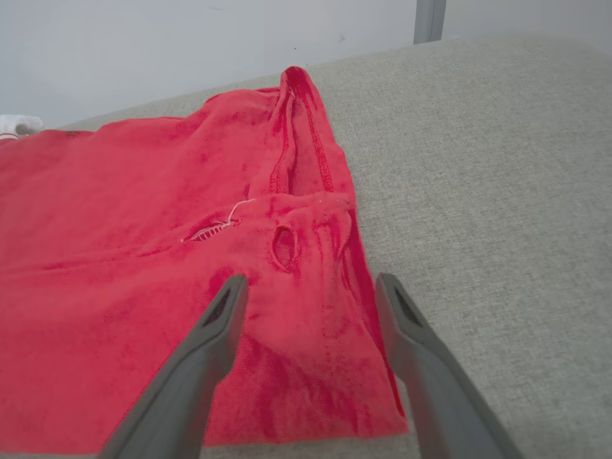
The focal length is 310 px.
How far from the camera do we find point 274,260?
0.144m

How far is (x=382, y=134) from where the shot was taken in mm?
211

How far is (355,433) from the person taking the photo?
0.111 meters

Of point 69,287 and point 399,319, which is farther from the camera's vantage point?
point 69,287

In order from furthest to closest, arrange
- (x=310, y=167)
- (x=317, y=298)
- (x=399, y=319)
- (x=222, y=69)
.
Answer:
(x=222, y=69) → (x=310, y=167) → (x=317, y=298) → (x=399, y=319)

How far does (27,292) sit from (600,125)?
348mm

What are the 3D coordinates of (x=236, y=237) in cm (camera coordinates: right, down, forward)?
(-3.4, 0.4, 15.3)

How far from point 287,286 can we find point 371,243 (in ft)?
0.164

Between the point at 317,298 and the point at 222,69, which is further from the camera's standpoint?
the point at 222,69

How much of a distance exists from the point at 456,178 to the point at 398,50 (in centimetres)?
18.0

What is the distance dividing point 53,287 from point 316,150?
0.541ft

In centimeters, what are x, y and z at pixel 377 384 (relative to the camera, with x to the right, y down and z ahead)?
(2.6, 5.6, 11.3)

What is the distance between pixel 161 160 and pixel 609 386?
0.259m

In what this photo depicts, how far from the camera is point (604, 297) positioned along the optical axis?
129 mm

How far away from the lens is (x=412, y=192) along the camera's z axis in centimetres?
17.6

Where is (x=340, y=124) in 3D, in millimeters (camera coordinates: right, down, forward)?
(24, -75, 223)

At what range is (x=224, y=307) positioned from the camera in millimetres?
90

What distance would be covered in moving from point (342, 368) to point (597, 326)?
4.13 inches

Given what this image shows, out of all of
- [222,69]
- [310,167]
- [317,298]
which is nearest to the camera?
[317,298]

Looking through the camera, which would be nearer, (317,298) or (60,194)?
(317,298)

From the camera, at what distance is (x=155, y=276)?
153 millimetres

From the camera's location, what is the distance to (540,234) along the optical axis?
15.0cm

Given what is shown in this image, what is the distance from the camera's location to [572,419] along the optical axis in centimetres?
10.7
